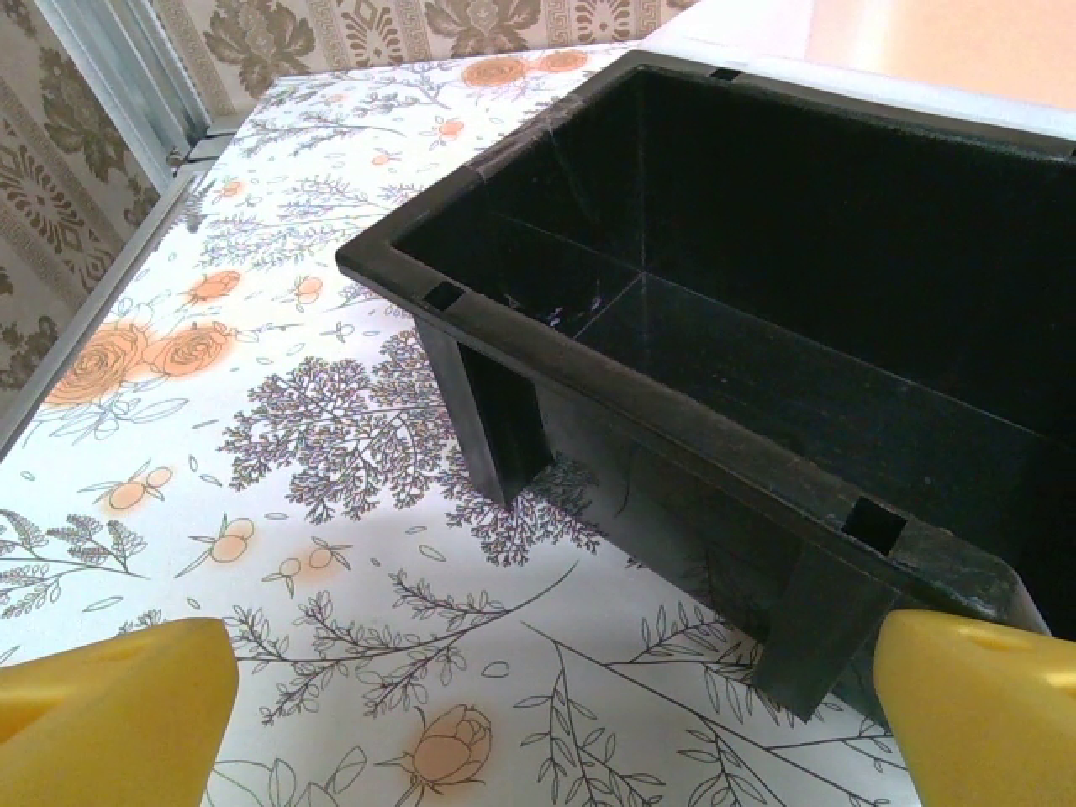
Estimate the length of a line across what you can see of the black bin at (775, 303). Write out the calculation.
True span: about 14.6 cm
Edge pixels: (706, 68), (706, 602)
Span in pixels = 602 - 68 = 534 px
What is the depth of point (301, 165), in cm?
34.3
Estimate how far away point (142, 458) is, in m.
0.22
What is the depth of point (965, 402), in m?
0.19
